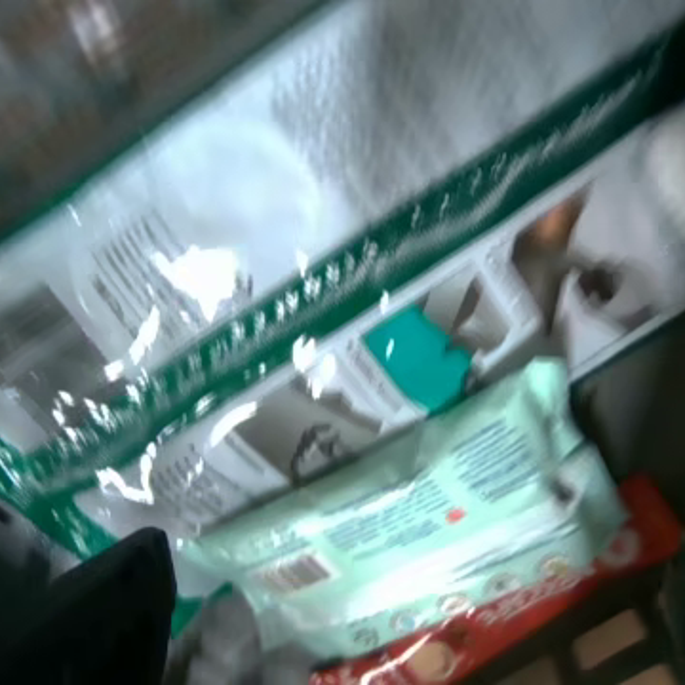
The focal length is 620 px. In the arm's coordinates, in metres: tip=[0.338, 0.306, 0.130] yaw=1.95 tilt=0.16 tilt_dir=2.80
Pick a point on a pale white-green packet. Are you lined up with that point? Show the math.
Pale white-green packet: at (472, 510)
Where the gripper would land: (384, 351)
Offset right in the image ~ 0.026 m
Offset up in the image ~ -0.049 m
Image right, in the arm's axes = (cos(yaw), sin(yaw)) = (cos(1.95), sin(1.95)) = (-0.370, 0.929)
Image up, in the arm's axes = (-sin(yaw), cos(yaw)) = (-0.929, -0.370)
Move = offset right * image right + offset up * image up = 0.026 * (-0.370, 0.929) + (-0.049) * (-0.929, -0.370) = (0.036, 0.042) m
Goal = tip + move = (0.338, 0.306) + (0.036, 0.042) = (0.374, 0.348) m
Length of the move = sqrt(0.036**2 + 0.042**2) = 0.055 m
Lined up (within 0.02 m)? 0.055 >= 0.02, so no
